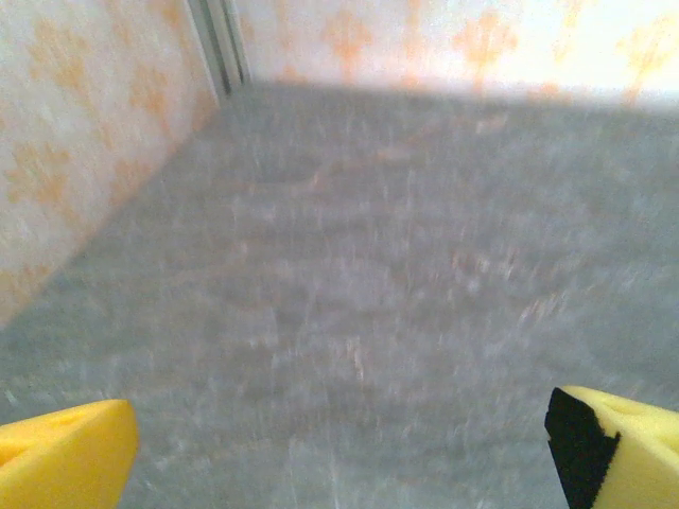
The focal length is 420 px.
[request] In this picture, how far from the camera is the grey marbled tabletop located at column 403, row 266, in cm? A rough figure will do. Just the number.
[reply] 27
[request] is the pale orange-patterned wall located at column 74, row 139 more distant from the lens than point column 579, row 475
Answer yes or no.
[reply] Yes
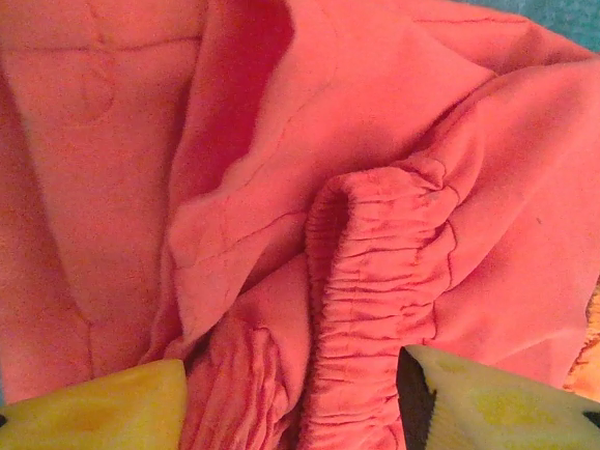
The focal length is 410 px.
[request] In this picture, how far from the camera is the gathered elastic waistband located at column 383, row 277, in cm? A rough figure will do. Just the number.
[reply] 12
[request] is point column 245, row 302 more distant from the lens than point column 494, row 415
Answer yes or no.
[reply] Yes
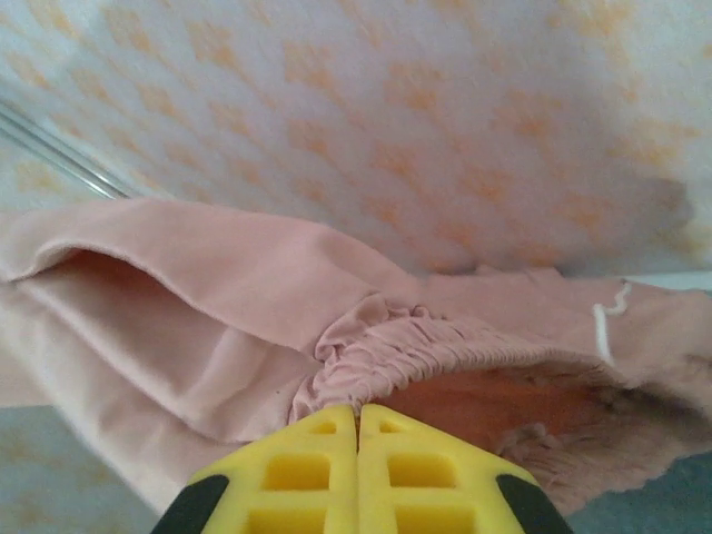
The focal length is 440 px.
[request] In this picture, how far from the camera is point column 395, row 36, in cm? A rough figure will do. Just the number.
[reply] 32
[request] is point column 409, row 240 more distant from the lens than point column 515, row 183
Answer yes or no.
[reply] Yes
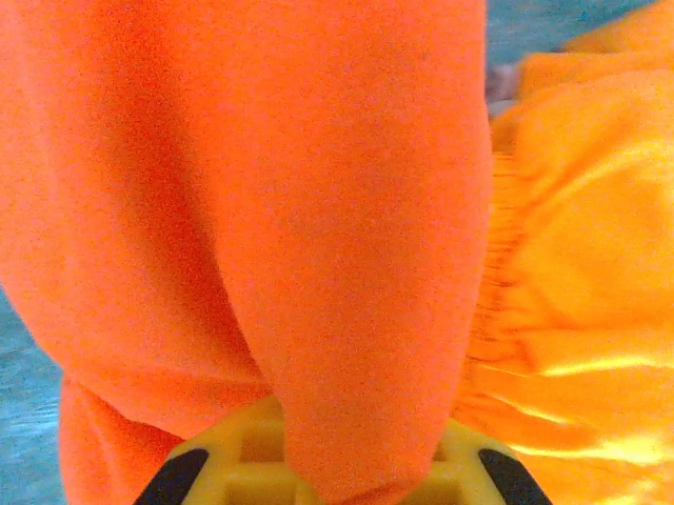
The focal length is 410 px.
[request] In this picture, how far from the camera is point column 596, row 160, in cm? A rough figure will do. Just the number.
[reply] 19
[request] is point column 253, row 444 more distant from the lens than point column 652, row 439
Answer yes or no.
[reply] No
